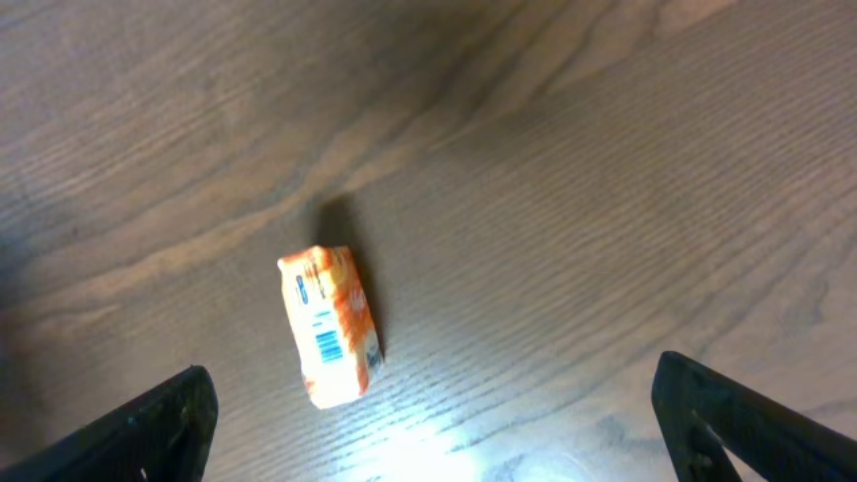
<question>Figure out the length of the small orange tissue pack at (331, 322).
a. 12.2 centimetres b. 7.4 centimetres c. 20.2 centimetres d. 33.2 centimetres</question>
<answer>b.</answer>
